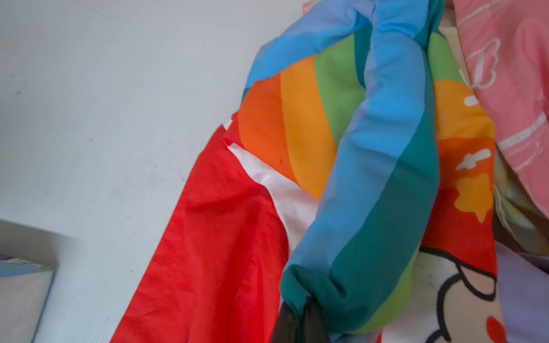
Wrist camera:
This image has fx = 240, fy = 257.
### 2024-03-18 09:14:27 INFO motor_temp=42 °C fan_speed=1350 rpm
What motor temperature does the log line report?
The log line reports a motor temperature of 42 °C.

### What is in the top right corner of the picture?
Pink fabric with white markings

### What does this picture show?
A dark gripper is at a bunched-up, brightly coloured cloth on a white surface, with more fabric to the right.

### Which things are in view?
Colourful cloth, pink fabric, gripper tips, white surface, pale boxy object

### Find the distance between the cloth @ [367, 191] and the camera. Answer in inches. Tell me briefly.
Looks like 4.3 inches.

